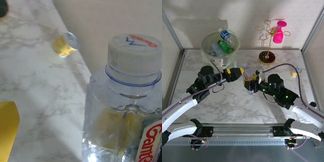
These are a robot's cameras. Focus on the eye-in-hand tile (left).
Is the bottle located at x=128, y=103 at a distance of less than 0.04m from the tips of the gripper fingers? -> Yes.
